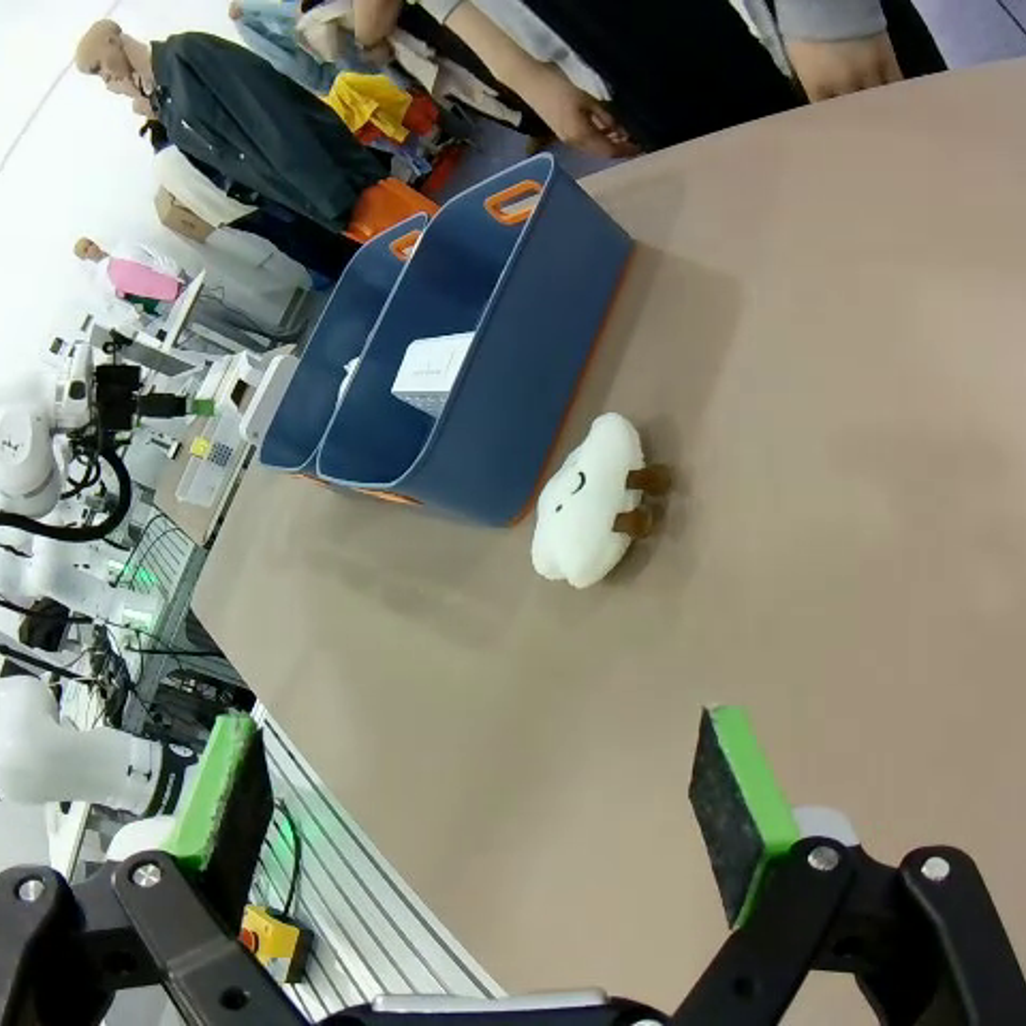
(1) distance from camera to the plush toy? No need to be exact.
Solution: approx. 42 cm
(2) Length of the plush toy? No need to be exact.
Solution: approx. 9 cm
